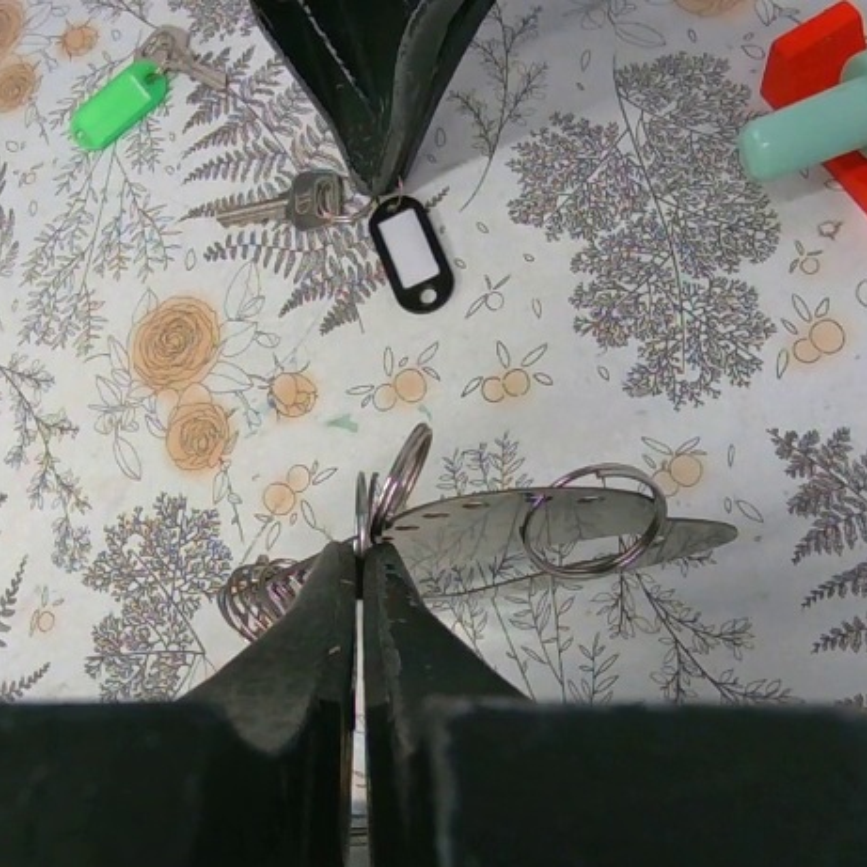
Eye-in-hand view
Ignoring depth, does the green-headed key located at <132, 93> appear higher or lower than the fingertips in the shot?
Higher.
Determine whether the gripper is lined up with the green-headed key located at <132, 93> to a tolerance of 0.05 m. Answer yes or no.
No.
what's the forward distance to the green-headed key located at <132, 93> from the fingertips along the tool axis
267 mm.
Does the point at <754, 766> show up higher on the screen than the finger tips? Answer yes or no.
No.
